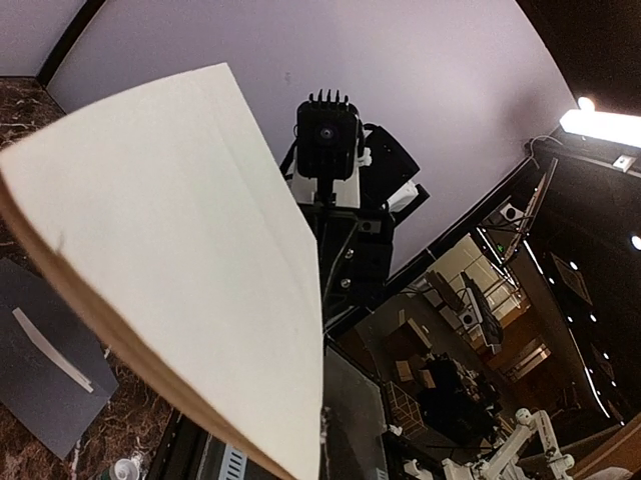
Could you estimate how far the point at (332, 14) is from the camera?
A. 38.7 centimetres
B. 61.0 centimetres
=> B
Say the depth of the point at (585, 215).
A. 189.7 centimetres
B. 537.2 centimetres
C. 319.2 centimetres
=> C
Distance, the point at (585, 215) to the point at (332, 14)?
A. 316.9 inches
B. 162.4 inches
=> B
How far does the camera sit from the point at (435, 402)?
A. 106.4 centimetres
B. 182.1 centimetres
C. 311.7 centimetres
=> C
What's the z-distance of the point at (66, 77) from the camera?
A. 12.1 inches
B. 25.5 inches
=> B
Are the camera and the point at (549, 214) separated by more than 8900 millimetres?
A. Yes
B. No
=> B
